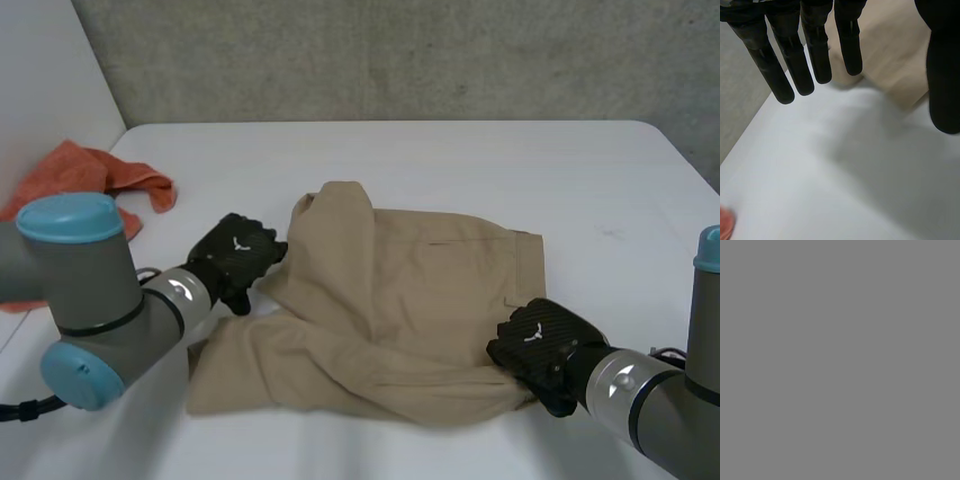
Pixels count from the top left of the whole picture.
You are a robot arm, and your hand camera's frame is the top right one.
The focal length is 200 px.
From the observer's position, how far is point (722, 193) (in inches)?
15.42

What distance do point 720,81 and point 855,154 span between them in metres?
0.495

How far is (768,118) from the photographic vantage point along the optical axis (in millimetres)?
458

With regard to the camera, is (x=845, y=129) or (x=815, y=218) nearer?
(x=815, y=218)

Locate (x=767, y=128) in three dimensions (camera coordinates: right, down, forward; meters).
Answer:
(-0.153, 0.018, 0.419)

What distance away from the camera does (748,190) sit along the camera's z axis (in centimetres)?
31.0

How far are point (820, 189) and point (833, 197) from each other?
0.87 inches

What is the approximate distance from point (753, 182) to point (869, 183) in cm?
22.7

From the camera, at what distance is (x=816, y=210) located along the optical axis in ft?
0.590

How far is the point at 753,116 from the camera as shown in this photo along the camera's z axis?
1.911 feet

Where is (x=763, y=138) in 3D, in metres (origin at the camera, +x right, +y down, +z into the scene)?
(-0.155, 0.037, 0.403)

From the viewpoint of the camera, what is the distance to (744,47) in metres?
0.553

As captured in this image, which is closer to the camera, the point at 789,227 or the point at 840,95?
the point at 789,227

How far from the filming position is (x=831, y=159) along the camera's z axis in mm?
207

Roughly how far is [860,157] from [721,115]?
0.495 m

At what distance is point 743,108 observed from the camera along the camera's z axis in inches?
22.30
